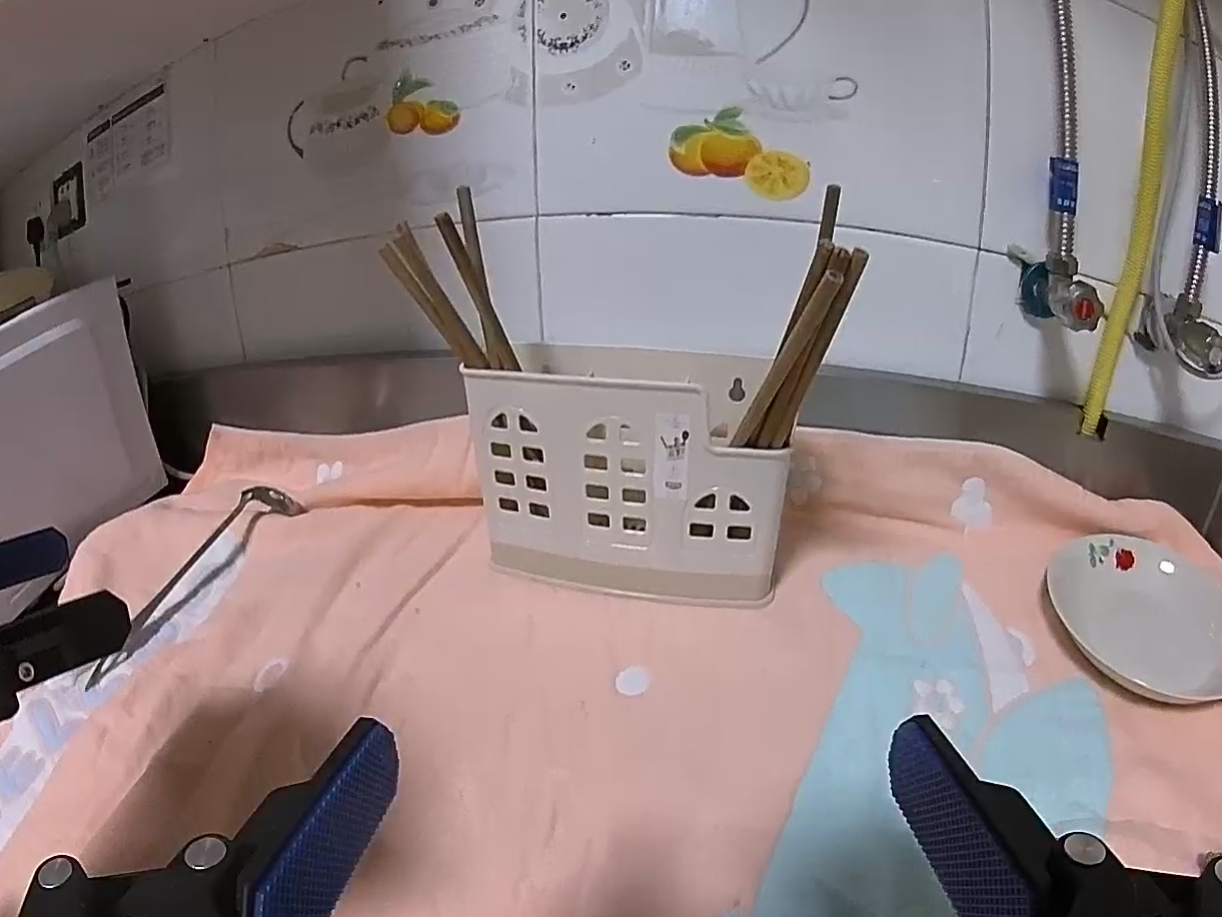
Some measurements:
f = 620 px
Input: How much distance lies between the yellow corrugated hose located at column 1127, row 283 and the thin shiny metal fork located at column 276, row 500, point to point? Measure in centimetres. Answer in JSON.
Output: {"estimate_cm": 69.6}
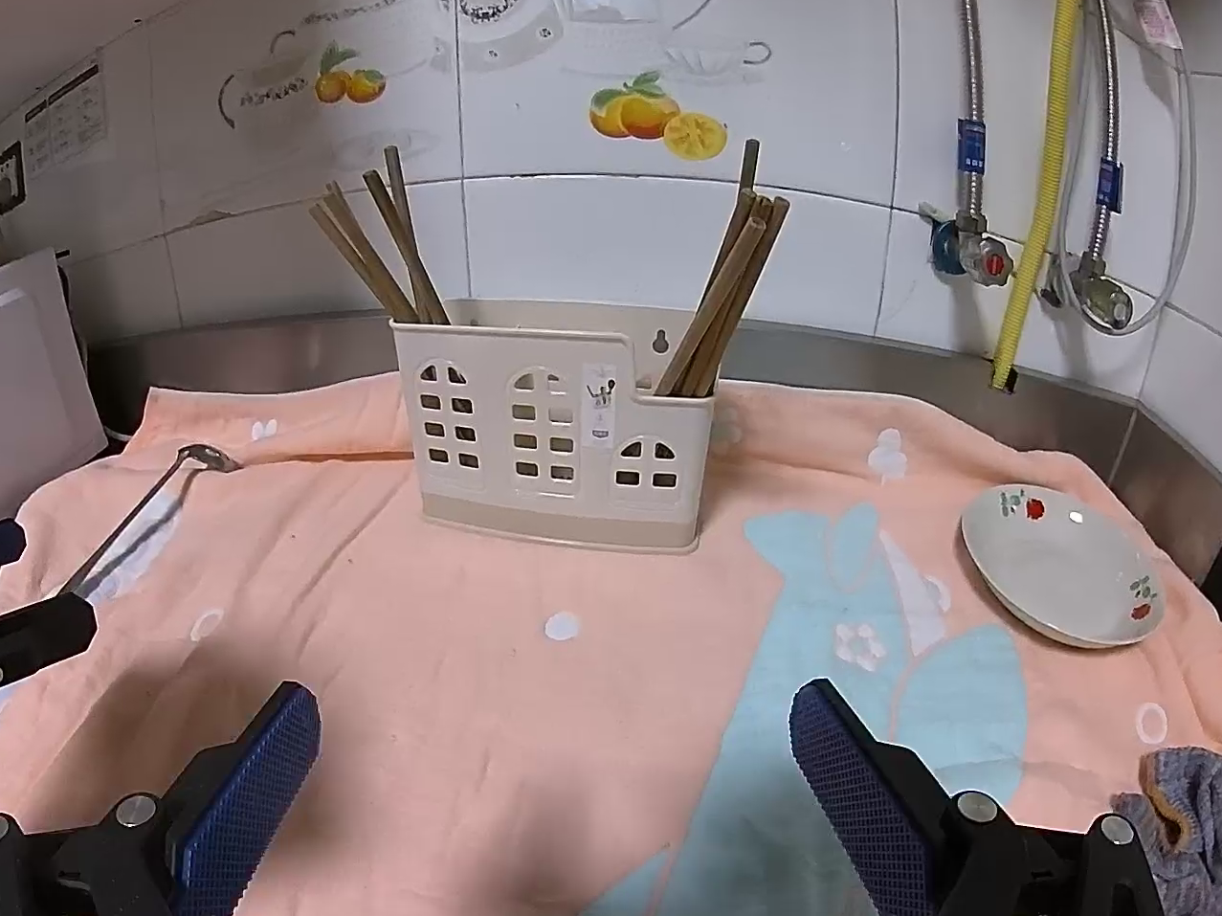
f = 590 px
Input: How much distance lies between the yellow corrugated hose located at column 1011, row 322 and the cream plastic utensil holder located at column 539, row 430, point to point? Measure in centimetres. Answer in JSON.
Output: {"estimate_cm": 39.7}
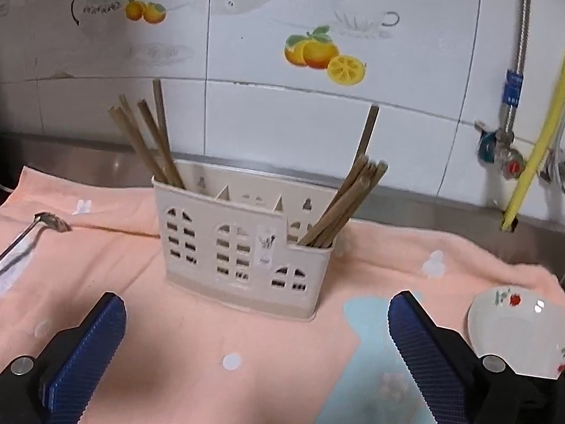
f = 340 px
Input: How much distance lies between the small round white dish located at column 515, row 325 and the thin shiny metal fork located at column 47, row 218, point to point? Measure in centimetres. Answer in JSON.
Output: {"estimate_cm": 68.5}
